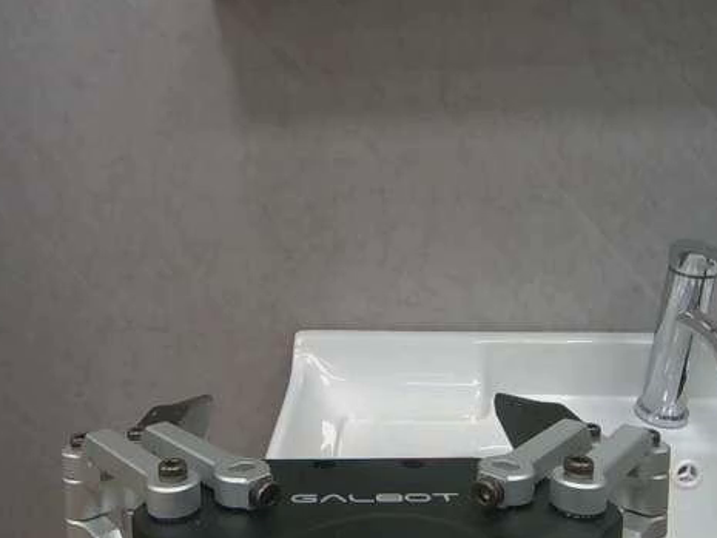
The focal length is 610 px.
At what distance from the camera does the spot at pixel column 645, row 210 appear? About 65.7 centimeters from the camera.
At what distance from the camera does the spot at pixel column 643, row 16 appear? About 60.1 centimeters from the camera.
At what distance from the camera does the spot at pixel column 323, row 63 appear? About 61.9 centimeters from the camera.
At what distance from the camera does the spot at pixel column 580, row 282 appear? About 68.1 centimeters from the camera.
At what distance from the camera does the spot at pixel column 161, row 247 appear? About 68.2 centimeters from the camera.
